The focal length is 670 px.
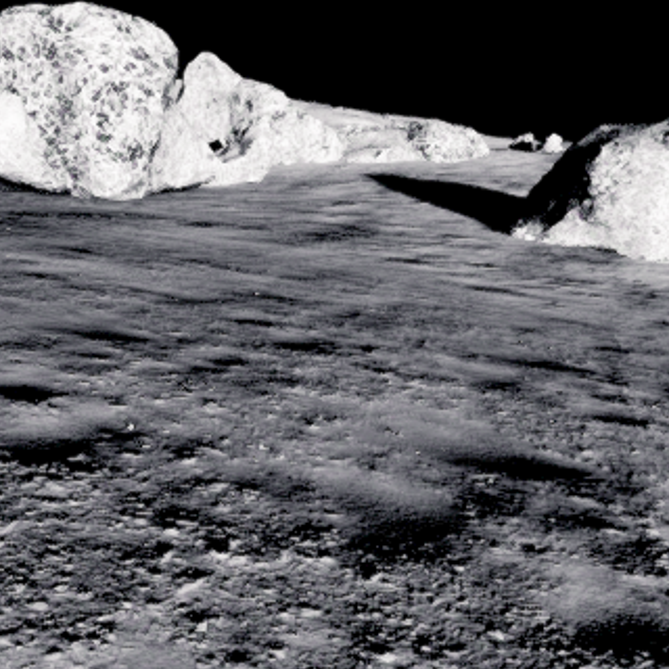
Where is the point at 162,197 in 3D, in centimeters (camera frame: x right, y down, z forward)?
(-752, -599, 2789)

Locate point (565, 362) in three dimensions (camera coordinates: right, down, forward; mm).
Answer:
(2983, 326, 9766)

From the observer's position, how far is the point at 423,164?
42893 millimetres

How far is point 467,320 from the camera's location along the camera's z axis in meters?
11.6

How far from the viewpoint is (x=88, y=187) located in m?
24.3

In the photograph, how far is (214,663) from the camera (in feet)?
8.71

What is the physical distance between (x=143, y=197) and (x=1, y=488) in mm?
24911

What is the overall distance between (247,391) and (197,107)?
43.9 meters

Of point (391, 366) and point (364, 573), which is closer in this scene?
point (364, 573)

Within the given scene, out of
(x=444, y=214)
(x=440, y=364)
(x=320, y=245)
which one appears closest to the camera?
(x=440, y=364)

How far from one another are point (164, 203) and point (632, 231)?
16.1m

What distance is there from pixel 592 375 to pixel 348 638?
23.3 feet

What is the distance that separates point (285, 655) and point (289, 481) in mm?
1584

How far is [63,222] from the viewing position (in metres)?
15.7

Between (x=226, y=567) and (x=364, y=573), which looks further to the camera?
(x=364, y=573)

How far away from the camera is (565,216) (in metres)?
24.4

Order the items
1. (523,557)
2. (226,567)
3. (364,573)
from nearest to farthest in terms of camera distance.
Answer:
(226,567) < (364,573) < (523,557)

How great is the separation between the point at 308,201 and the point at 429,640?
27700mm

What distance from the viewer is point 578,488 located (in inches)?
210

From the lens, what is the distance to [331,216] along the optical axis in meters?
25.5

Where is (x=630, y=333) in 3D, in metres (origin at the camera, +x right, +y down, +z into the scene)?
(5.09, -0.10, 13.13)

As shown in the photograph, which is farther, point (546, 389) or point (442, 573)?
point (546, 389)

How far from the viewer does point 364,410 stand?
6047 millimetres
